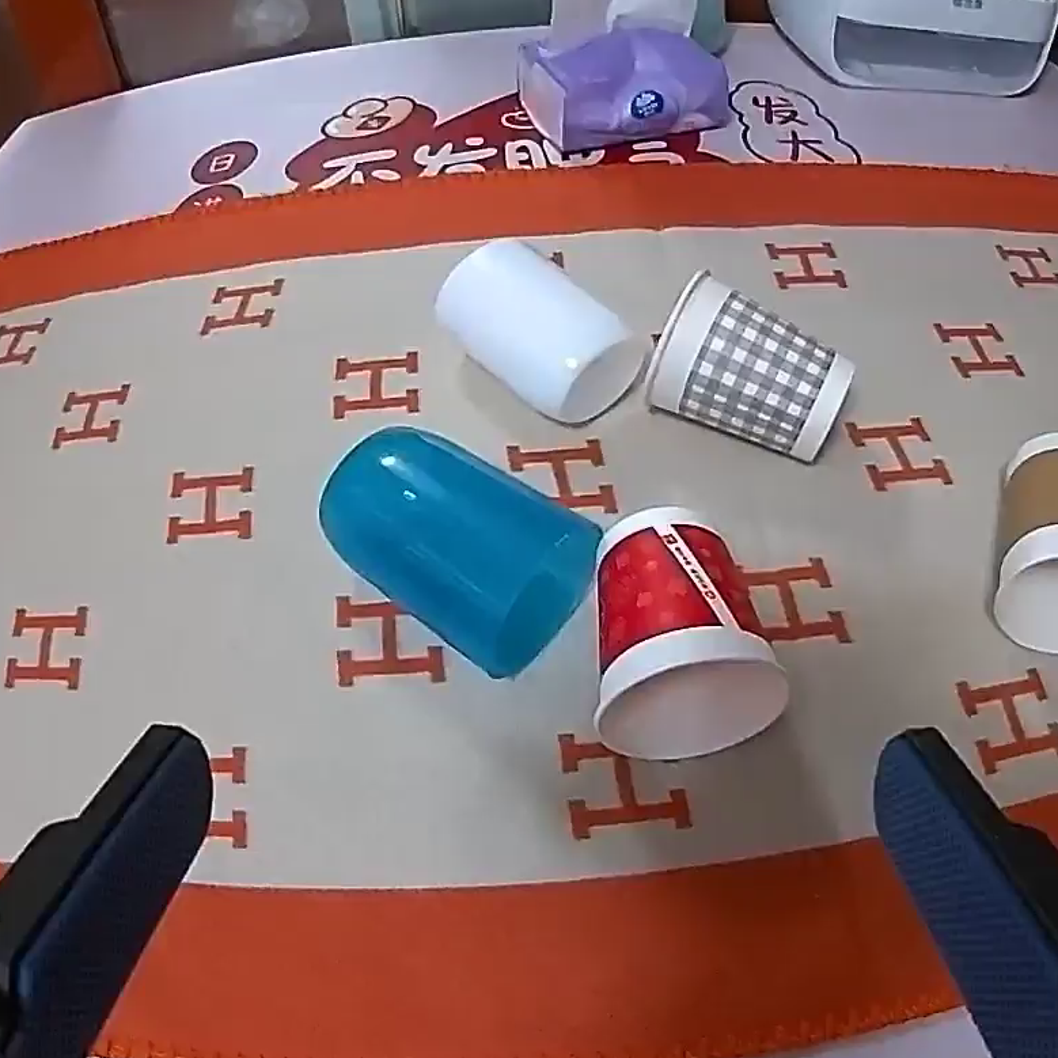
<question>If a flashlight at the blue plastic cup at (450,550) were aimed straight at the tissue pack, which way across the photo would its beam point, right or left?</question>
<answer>Right.</answer>
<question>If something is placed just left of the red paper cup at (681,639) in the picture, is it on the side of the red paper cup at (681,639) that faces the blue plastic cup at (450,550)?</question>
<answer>Yes.</answer>
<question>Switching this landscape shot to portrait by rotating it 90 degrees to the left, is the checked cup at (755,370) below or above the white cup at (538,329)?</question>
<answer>Above.</answer>
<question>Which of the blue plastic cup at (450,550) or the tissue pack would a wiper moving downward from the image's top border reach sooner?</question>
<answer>The tissue pack.</answer>
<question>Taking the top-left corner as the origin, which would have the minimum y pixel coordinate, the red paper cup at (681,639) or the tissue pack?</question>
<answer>The tissue pack.</answer>
